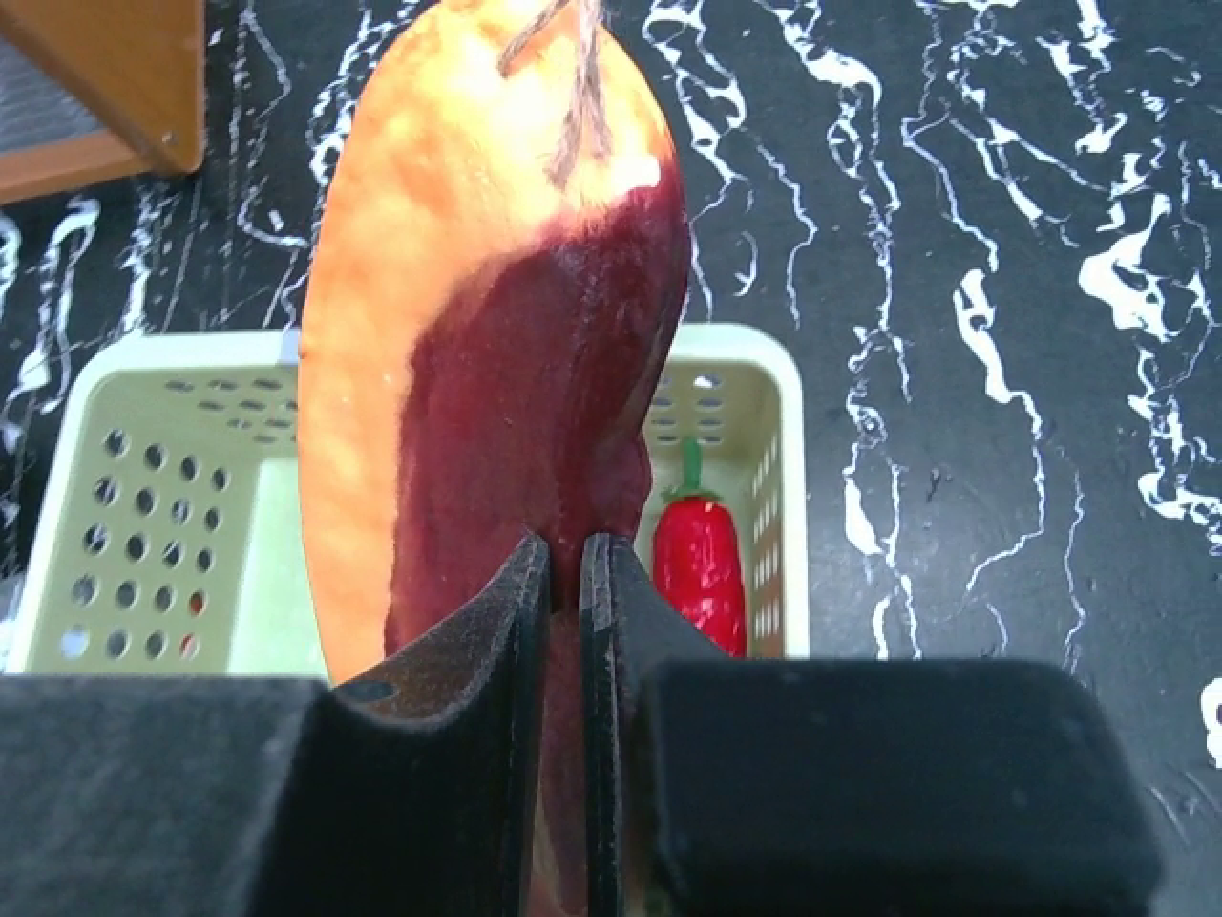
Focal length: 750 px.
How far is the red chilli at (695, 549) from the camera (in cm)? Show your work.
True size: about 2.7 cm
Endpoints: (654, 555), (737, 544)
Apparent size = sqrt((737 - 654)^2 + (555 - 544)^2) = 84 px
Depth = focal length * true size / apparent size = 750 * 2.7 / 84 = 24.1 cm
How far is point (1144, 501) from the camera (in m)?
0.250
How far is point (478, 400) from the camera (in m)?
0.143
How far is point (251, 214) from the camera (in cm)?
33.0
